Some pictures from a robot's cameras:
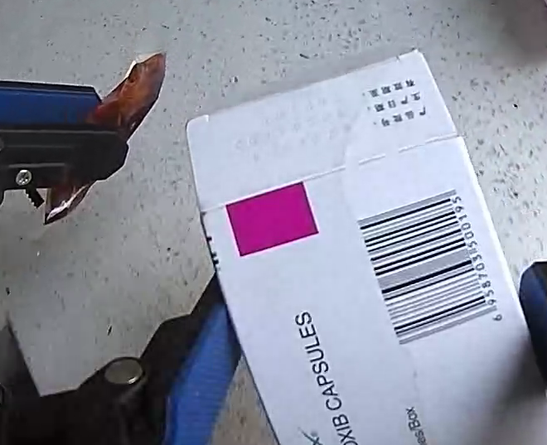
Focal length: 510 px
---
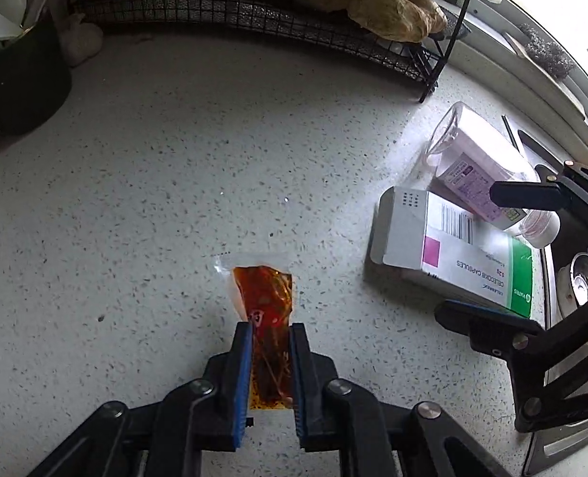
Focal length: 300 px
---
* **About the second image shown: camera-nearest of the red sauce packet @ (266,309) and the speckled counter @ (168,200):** The red sauce packet
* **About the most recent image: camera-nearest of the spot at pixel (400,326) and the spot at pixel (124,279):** The spot at pixel (124,279)
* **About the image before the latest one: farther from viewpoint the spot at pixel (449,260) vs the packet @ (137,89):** The packet @ (137,89)
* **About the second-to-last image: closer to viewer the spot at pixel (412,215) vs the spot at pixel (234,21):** The spot at pixel (412,215)
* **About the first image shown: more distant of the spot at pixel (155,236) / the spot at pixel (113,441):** The spot at pixel (155,236)
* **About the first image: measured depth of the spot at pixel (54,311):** 0.227 metres
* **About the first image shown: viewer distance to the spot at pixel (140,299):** 0.217 metres
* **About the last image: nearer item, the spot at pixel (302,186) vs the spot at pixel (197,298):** The spot at pixel (197,298)
